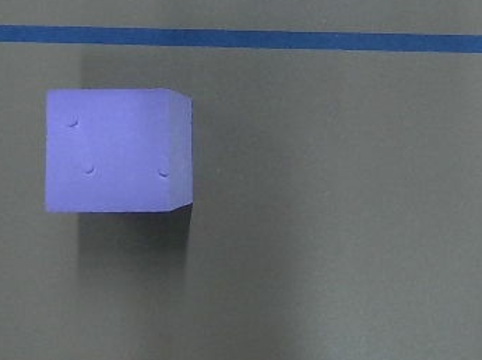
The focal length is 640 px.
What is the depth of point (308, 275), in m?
0.37
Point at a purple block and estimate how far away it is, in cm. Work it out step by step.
Location: (119, 144)
Opposite edges: (118, 89), (118, 211)
Size in pixels = 211 - 89 = 122 px
True size ≈ 5.9 cm
Distance = focal length × true size / size in pixels = 640 × 5.9 / 122 = 31.0 cm
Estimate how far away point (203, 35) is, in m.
0.38
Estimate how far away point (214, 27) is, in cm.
37.8
